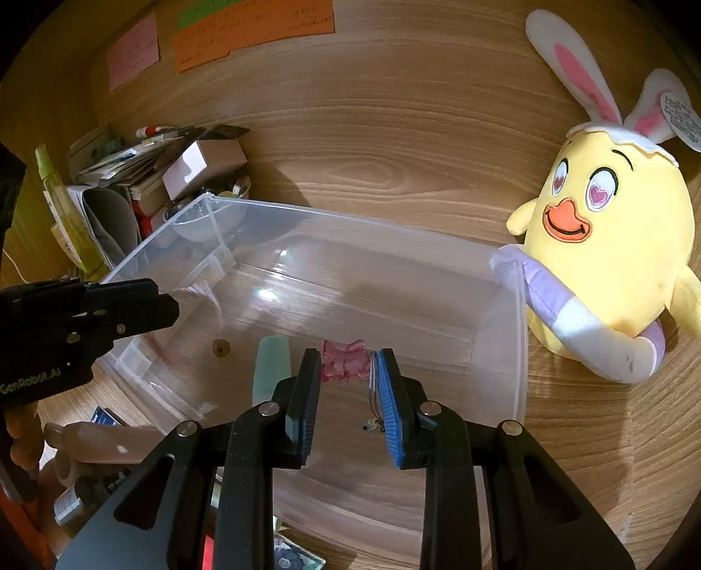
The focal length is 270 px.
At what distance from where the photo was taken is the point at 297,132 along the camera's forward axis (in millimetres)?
244

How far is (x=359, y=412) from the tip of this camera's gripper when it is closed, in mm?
48

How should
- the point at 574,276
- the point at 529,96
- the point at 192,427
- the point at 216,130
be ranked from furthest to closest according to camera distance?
the point at 216,130
the point at 529,96
the point at 574,276
the point at 192,427

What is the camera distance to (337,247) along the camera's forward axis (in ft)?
0.634

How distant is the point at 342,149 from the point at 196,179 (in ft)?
0.502

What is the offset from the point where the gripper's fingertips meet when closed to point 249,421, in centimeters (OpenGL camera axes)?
(-3.0, -0.2, 5.9)

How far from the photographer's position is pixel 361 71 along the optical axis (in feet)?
0.602

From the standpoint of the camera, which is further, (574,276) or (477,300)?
(477,300)

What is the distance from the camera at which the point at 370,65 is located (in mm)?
177

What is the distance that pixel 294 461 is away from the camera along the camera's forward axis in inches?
2.55

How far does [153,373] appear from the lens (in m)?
0.173

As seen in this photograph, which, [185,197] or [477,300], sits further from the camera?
[185,197]

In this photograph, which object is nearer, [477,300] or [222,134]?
[477,300]

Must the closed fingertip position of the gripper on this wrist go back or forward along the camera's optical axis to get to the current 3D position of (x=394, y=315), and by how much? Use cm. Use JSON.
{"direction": "forward", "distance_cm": 7.7}

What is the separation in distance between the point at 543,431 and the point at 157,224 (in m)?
0.418

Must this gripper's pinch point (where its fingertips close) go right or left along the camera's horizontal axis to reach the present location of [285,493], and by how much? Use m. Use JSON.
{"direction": "left", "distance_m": 0.036}

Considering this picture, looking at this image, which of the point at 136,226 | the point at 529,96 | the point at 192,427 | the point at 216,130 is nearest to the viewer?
the point at 192,427

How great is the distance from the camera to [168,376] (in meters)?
0.172

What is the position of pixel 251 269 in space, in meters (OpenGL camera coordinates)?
(-0.091, 0.020, -0.251)

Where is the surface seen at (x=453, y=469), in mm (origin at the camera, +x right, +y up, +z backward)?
(26, -44, -51)

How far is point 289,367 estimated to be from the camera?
165 millimetres

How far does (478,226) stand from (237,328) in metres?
0.255

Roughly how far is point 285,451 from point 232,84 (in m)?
0.326

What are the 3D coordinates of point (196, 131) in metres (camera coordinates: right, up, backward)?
(-0.163, 0.173, -0.224)

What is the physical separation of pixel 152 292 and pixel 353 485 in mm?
153

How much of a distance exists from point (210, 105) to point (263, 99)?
7.6 cm

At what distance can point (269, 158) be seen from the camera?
0.899ft
